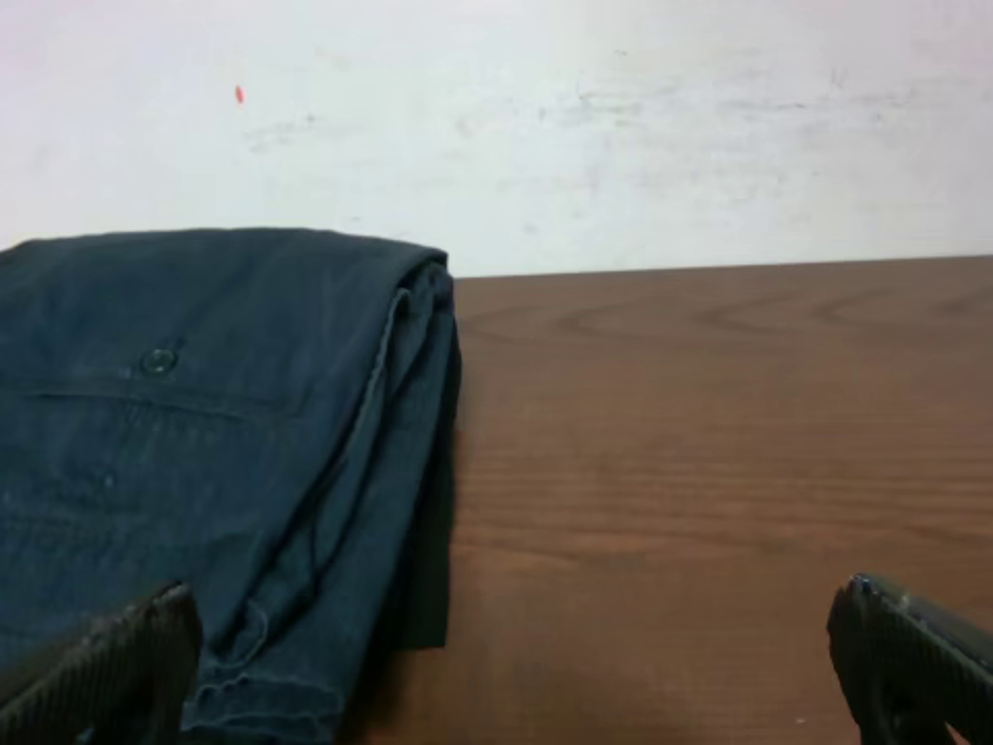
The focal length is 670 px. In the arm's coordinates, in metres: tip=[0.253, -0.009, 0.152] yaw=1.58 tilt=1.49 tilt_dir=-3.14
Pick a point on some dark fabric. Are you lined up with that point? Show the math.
Dark fabric: pixel (152, 412)
Spot straight below the gripper: below the picture
Error right in the picture ≈ -0.148 m
Error up in the picture ≈ 0.156 m
Picture right, in the arm's axes = (cos(yaw), sin(yaw)) = (cos(1.58), sin(1.58)) = (-0.009, 1.000)
Picture up, in the arm's axes = (-sin(yaw), cos(yaw)) = (-1.000, -0.009)
Move = error right × picture right + error up × picture up = -0.148 × (-0.009, 1.000) + 0.156 × (-1.000, -0.009) = (-0.155, -0.149) m
Target = tip + move = (0.253, -0.009) + (-0.155, -0.149) = (0.098, -0.158) m
Length of the move = √((-0.155)² + (-0.149)²) = 0.215 m
Lined up (within 0.02 m)? 0.215 ≥ 0.02, so no
